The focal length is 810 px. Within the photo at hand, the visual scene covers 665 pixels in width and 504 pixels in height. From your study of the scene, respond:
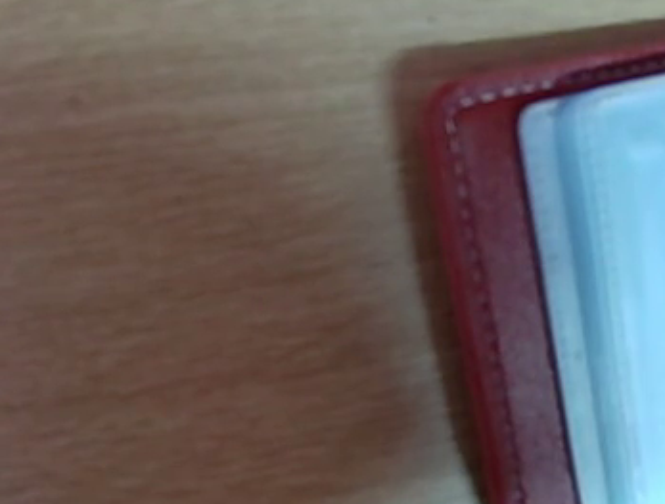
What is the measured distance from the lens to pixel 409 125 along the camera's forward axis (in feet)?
0.355

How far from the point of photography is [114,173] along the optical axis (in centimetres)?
10.2

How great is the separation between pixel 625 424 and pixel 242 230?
62 millimetres

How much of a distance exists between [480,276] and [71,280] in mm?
55

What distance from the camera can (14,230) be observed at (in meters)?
0.100

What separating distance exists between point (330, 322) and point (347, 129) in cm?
2.6

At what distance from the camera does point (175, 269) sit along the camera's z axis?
106 millimetres

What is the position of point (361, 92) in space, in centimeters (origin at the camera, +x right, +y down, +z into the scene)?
(0.4, -2.1, 10.6)

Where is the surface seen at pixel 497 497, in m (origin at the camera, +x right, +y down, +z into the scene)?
(0.024, 0.038, 0.117)

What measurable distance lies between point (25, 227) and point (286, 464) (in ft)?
0.160

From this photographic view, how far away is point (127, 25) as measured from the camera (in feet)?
0.323

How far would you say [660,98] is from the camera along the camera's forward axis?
4.08 inches

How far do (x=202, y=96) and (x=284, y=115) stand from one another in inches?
0.44

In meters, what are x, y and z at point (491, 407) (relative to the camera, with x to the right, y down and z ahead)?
(0.022, 0.022, 0.112)

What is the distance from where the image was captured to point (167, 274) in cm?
10.5

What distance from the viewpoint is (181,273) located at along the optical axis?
106 mm

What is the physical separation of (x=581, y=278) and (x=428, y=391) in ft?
0.090

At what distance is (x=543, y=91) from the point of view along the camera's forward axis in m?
0.103
